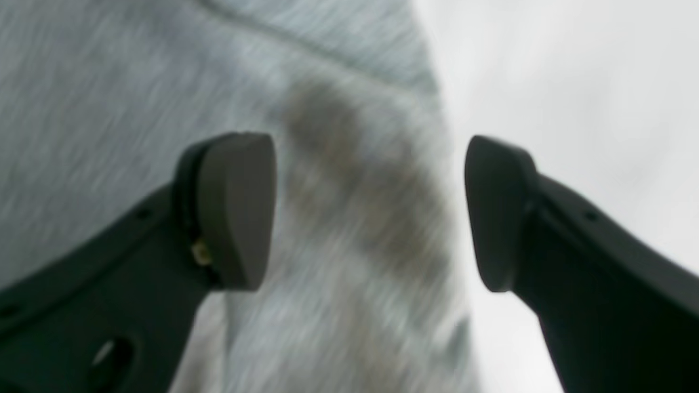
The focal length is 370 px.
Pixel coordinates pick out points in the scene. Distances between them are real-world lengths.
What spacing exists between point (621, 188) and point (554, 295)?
129 mm

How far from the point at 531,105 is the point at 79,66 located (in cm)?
21.2

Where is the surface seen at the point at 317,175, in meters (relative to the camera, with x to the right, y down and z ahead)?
(-0.014, -0.010, 0.170)

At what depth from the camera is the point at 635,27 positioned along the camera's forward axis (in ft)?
0.546

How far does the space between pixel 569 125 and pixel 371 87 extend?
96 millimetres

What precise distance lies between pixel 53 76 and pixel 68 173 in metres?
0.046

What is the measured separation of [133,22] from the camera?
0.173m

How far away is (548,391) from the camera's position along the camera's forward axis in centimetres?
16.6

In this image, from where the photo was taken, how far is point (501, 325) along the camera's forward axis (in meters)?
0.168

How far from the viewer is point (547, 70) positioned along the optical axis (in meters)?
0.171

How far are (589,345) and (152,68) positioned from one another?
0.628 ft

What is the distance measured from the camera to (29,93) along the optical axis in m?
0.176

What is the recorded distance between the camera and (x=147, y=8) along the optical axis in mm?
172

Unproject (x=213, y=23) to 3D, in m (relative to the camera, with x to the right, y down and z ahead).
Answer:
(-0.062, -0.080, 0.170)

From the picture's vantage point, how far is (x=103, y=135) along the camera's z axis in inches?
6.86

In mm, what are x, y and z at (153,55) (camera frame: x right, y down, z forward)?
(-90, -65, 173)

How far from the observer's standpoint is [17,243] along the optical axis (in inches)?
6.96

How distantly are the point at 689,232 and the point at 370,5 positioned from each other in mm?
182
